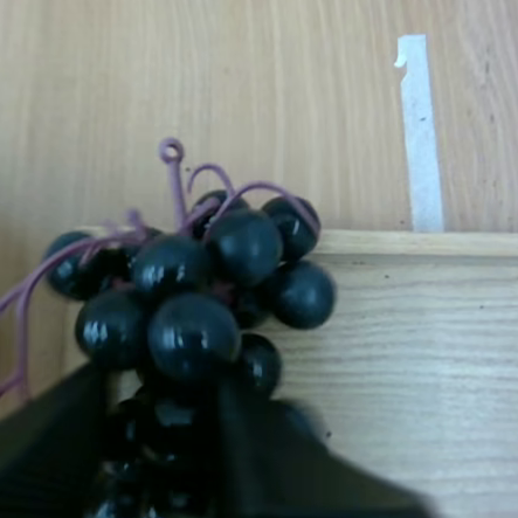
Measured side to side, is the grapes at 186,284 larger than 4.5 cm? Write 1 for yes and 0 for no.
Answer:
0
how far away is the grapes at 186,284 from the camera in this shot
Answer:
10.8 cm
